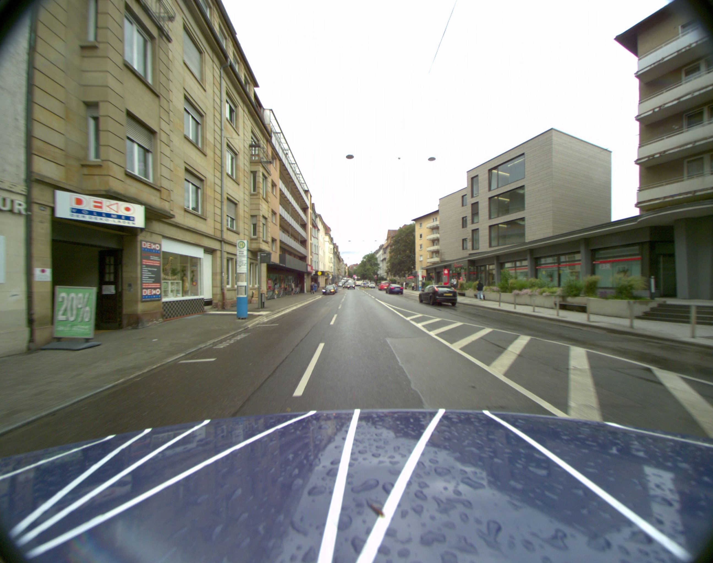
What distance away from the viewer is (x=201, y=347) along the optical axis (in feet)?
23.3

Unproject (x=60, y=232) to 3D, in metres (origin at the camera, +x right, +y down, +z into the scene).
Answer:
(-8.08, -1.41, 6.79)

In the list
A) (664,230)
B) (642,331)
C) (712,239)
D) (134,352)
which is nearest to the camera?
(134,352)

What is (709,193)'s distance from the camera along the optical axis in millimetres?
13125

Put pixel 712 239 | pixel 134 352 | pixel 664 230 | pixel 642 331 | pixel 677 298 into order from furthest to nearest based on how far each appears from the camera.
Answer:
pixel 664 230 → pixel 677 298 → pixel 712 239 → pixel 642 331 → pixel 134 352

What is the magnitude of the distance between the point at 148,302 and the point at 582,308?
19.9 meters

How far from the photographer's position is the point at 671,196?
14.7 m

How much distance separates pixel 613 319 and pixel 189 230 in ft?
63.3

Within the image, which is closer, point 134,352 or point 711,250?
point 134,352

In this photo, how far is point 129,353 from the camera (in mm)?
6320

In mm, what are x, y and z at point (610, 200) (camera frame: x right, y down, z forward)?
(29392, -9775, 29107)

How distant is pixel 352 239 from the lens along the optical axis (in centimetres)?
4434

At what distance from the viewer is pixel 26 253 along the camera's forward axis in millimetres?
5688

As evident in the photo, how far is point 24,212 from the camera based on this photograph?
567cm

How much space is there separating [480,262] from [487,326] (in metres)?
23.9

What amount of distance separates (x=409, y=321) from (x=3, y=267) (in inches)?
440

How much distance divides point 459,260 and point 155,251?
3336 cm

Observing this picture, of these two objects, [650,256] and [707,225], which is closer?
[707,225]

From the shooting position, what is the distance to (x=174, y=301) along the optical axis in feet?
34.7

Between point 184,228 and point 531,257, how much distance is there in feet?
82.6

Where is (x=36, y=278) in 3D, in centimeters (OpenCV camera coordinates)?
(-756, -15, 589)

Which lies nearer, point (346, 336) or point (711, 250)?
point (346, 336)

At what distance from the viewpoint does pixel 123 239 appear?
8555mm
